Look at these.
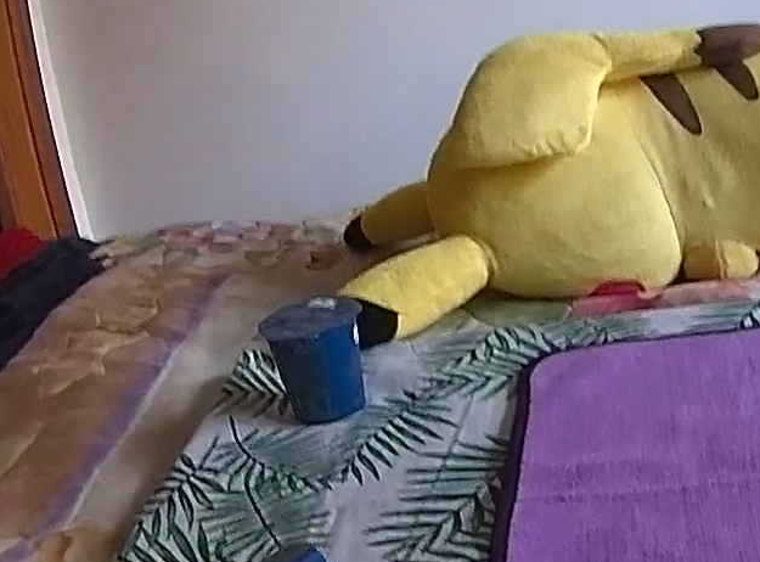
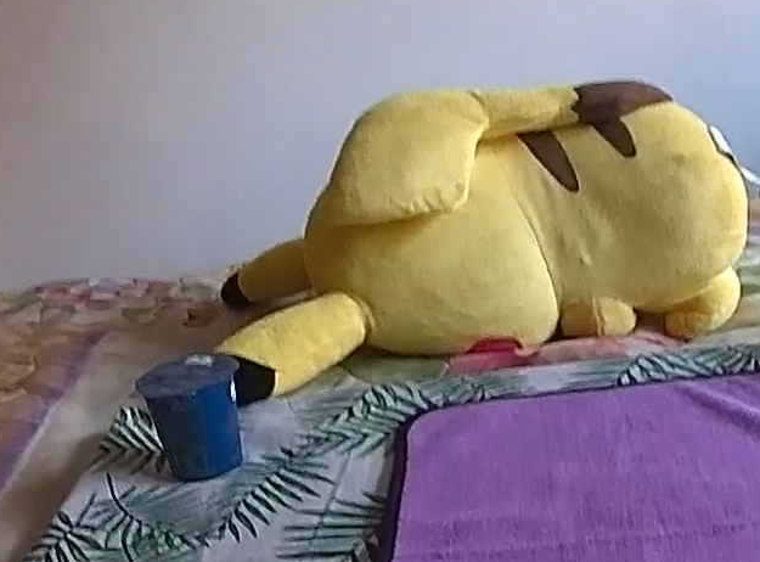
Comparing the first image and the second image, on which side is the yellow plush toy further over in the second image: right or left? Left
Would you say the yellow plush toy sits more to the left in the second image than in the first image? Yes
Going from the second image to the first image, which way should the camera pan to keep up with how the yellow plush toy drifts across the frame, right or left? Right
